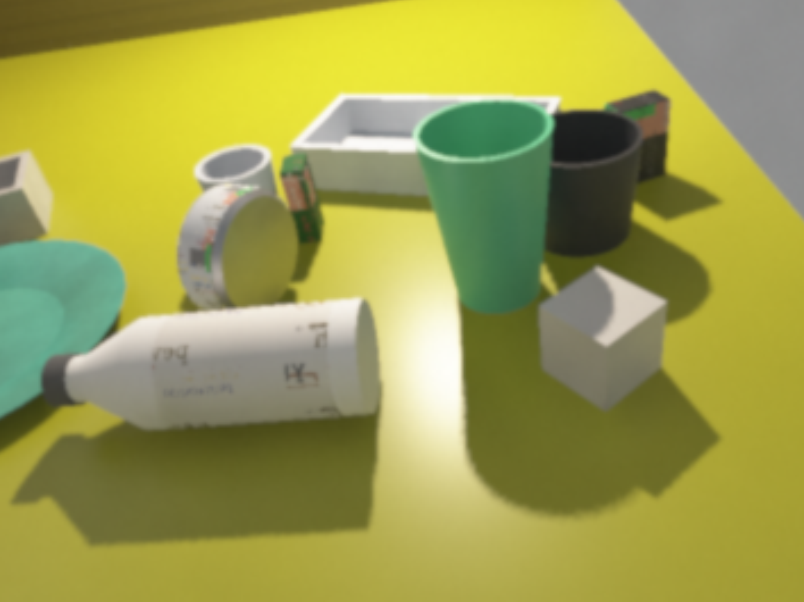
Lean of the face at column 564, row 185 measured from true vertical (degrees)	5
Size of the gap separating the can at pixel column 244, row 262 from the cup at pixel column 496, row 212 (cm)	10.6
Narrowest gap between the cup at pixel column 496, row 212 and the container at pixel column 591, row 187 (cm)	0.9
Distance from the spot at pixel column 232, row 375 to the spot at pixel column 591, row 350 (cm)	18.4
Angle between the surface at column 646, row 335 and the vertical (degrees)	1
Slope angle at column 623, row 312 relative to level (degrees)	0
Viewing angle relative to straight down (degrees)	52
